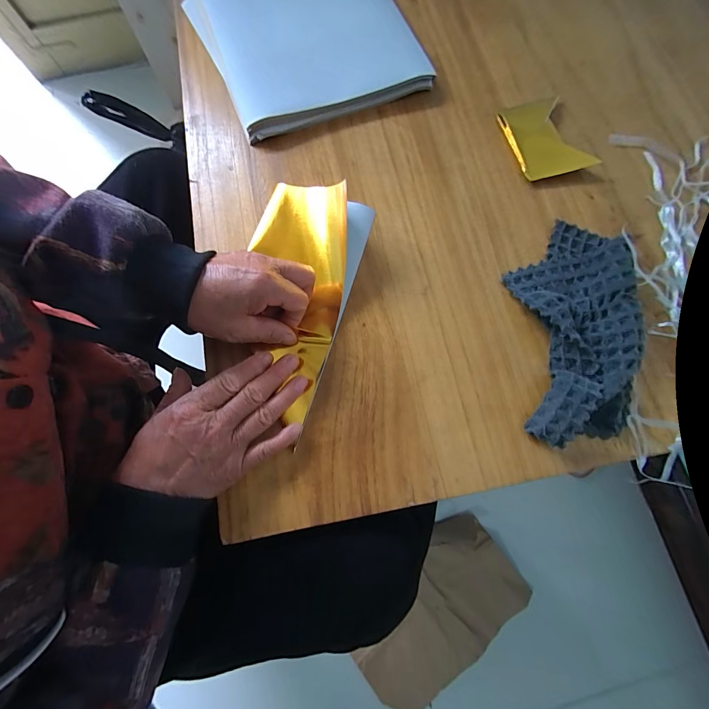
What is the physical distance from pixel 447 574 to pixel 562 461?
0.521 meters

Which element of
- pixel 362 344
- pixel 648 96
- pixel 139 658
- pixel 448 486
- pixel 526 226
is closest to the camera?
pixel 139 658

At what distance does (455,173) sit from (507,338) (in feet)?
0.614

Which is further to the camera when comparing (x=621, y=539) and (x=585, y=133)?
(x=621, y=539)

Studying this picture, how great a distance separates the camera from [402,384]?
301 mm

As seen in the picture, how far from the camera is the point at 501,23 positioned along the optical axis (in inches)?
16.04

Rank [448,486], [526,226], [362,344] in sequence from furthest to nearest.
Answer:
[526,226] → [362,344] → [448,486]

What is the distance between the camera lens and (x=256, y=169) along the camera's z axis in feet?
1.175

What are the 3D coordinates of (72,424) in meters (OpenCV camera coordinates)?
(-0.214, 0.053, 0.257)

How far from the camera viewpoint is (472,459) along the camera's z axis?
0.284 meters

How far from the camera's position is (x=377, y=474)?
28.1 cm

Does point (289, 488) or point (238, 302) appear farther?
point (289, 488)

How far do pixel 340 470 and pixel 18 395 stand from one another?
0.691 ft

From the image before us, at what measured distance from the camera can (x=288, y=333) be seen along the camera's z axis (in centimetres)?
29.4

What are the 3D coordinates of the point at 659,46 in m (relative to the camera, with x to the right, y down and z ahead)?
(0.362, -0.365, 0.400)

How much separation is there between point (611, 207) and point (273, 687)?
101.0cm

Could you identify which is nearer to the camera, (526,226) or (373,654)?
(526,226)

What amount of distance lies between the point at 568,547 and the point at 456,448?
1.930 ft

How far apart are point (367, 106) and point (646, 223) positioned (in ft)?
1.040

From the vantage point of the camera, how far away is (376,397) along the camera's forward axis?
297 mm

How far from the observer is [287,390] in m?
0.279

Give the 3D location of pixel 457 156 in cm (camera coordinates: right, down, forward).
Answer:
(11.1, -21.3, 36.4)

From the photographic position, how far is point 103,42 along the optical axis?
878mm
